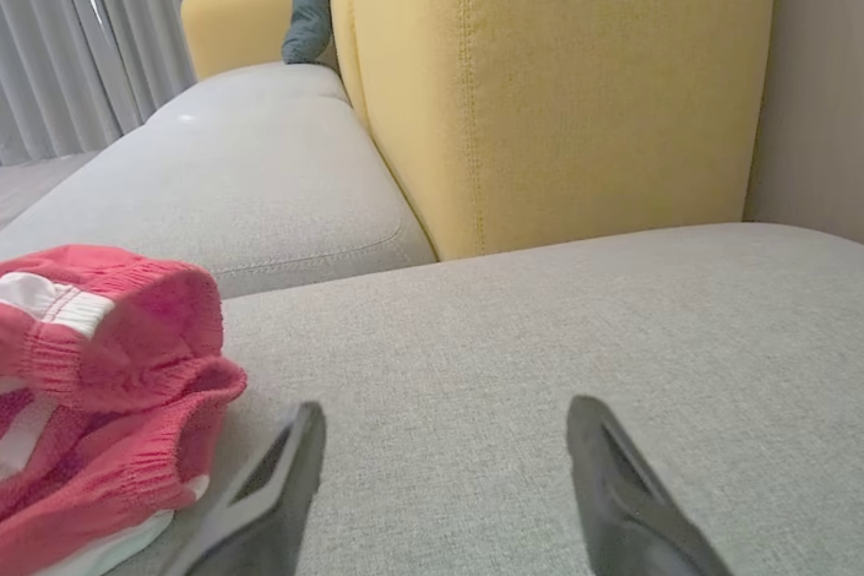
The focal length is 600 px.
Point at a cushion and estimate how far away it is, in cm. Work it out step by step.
Position in the image: (243, 188)
Edge pixels: (13, 220), (378, 158)
Size in the image = √((378 − 13)² + (220 − 158)²) = 370 px
Physical size ≈ 49.9 cm
Distance from the camera = focal length × physical size ÷ size in the image = 600 × 49.9 ÷ 370 = 80.9 cm
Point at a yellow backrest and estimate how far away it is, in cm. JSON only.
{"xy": [553, 4], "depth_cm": 48.3}
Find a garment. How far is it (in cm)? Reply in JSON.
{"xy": [41, 390], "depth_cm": 19.9}
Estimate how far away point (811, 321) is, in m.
0.32
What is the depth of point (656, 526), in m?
0.08
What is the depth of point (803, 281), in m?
0.37
